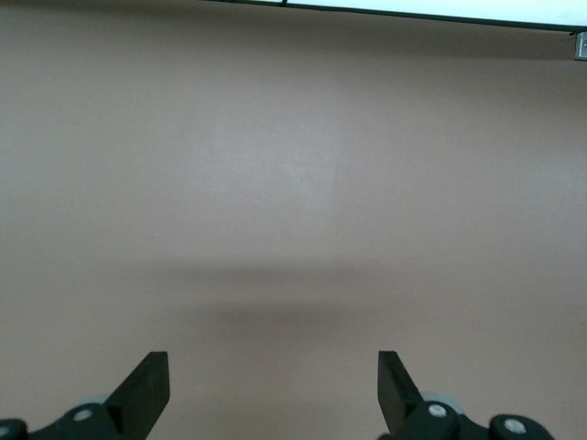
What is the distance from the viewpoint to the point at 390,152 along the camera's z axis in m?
0.555

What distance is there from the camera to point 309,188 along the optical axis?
0.552 m

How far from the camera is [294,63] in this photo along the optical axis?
536 mm

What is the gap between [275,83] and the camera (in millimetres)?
536

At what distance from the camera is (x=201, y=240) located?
0.550m

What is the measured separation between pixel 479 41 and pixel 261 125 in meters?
0.364

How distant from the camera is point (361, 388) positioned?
0.587 meters

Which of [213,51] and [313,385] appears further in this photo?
[313,385]

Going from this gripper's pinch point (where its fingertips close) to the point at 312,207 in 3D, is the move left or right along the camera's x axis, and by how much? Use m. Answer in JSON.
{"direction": "right", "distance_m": 0.035}

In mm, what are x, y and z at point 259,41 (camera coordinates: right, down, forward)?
(-56, -273, 530)

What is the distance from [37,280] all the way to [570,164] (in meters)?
0.863

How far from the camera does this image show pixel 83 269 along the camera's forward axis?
1.781 ft

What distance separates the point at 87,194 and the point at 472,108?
2.002 ft

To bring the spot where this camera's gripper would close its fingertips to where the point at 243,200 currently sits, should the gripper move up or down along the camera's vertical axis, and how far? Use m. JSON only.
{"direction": "up", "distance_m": 0.099}

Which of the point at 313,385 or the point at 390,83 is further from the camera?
the point at 313,385

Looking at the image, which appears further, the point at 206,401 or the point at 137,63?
the point at 206,401

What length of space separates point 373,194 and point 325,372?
30.0cm

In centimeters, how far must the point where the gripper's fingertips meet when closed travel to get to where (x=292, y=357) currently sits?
44.0

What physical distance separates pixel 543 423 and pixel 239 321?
0.551m

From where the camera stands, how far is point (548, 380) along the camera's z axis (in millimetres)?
604

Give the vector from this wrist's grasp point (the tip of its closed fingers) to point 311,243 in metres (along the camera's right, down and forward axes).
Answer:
(0.034, -0.032, 0.396)

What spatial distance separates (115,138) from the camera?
1.734 ft

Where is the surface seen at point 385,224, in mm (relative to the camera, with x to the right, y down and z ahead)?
(142, 0, 564)

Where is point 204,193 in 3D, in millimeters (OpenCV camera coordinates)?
(-141, -46, 543)

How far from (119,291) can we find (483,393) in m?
0.623
